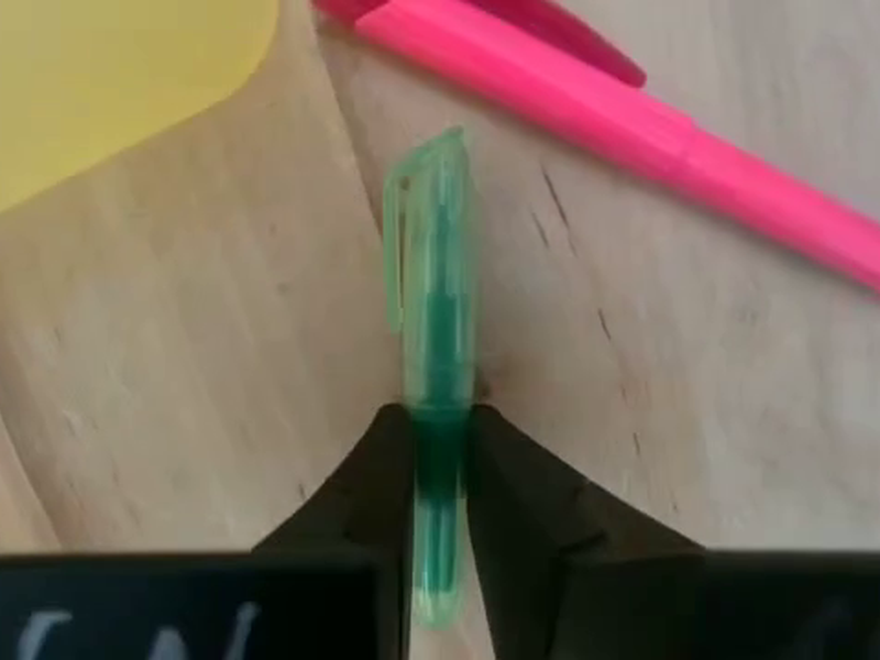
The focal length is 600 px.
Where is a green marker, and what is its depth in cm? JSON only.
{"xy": [429, 275], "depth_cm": 9.7}
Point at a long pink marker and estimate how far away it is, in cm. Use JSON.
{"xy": [677, 149], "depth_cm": 9.1}
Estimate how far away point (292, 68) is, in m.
0.10
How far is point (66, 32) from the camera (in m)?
0.10
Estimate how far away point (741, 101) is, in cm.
9.8
